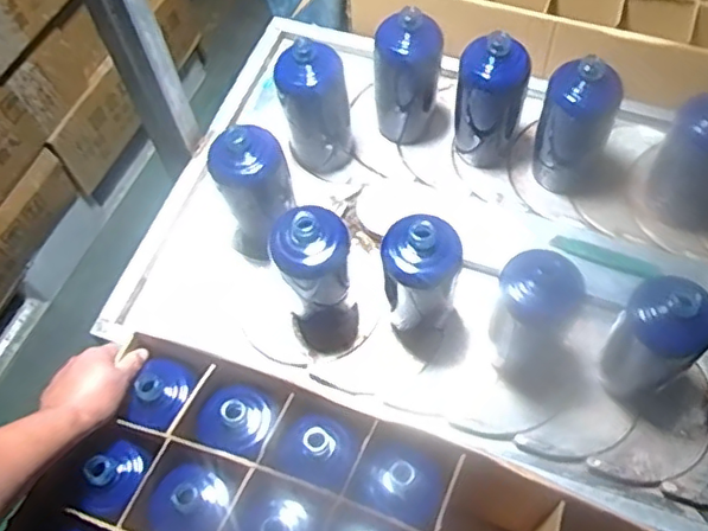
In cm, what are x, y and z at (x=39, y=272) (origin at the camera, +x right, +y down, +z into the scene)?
(-70.2, 1.5, 158.4)

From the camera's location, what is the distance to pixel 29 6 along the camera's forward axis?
1.226 m

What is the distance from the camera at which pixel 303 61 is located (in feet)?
2.601

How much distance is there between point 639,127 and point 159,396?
68.1 cm

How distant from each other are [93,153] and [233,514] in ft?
3.649

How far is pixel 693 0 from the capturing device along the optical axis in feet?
2.938

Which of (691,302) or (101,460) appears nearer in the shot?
(691,302)

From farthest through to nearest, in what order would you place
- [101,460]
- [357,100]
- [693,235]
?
1. [357,100]
2. [693,235]
3. [101,460]

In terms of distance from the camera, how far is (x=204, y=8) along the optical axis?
2.047 m

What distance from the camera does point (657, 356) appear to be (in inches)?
26.21

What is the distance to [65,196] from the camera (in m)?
1.492

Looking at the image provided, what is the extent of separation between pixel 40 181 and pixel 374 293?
876 mm

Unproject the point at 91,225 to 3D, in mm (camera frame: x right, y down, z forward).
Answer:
(-616, -93, 1663)

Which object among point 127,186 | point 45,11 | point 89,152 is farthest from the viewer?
point 127,186

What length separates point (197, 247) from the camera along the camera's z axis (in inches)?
37.10

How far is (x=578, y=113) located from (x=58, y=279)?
4.159 ft

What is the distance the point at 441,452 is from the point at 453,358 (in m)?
0.179

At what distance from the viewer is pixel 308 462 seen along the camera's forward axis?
2.162 feet

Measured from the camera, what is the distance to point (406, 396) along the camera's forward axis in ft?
2.619

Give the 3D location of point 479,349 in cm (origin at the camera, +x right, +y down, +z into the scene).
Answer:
(14.5, 9.6, 80.5)

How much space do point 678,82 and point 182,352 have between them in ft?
2.233

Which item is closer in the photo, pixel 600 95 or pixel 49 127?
pixel 600 95

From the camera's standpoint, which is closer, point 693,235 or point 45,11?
point 693,235
